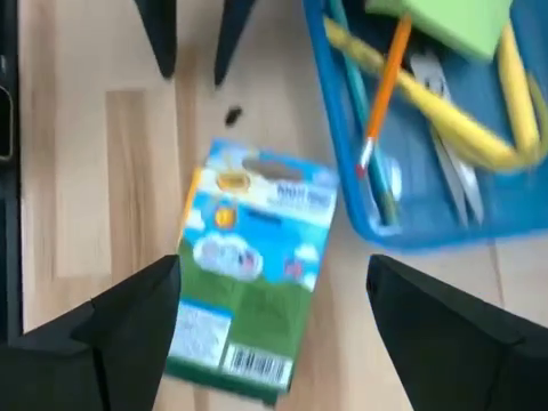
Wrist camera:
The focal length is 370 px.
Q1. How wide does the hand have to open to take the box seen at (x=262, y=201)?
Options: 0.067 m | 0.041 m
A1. 0.067 m

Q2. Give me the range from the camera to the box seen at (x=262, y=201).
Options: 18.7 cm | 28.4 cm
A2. 18.7 cm

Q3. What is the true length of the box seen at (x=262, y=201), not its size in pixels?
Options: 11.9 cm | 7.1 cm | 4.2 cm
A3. 11.9 cm

